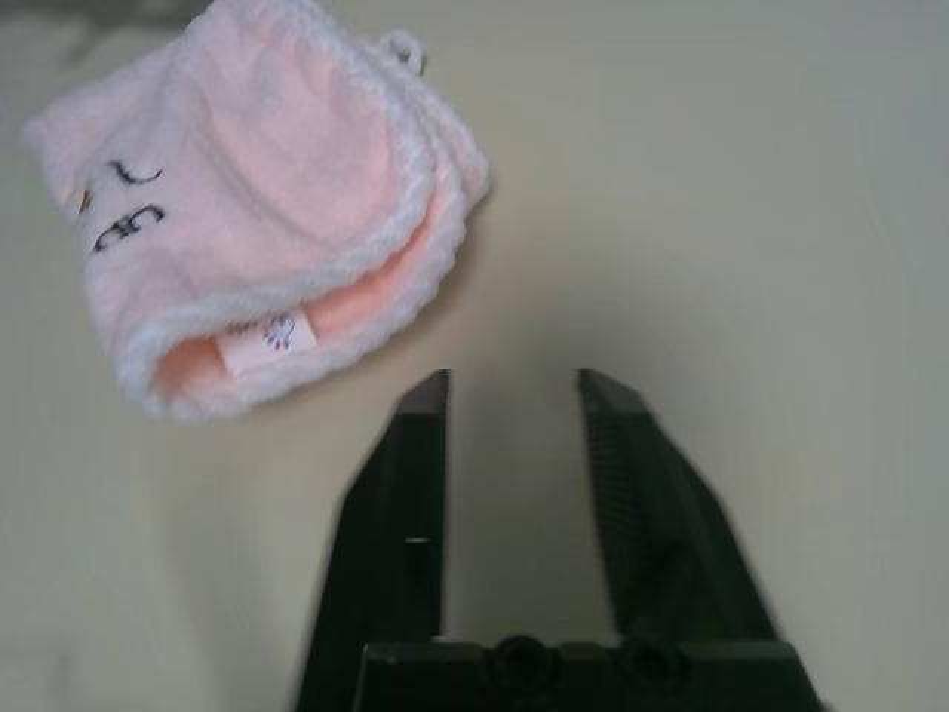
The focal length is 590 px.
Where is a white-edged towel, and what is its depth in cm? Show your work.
Location: (254, 223)
Edge pixels: (87, 294), (436, 94)
Size in pixels = √((436 - 87)² + (294 - 94)²) = 402 px
Real size ≈ 12.7 cm
Depth = focal length · real size / size in pixels = 590 · 12.7 / 402 = 18.6 cm
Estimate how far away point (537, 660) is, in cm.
6.1
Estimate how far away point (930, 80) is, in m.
0.19
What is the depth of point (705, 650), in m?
0.06
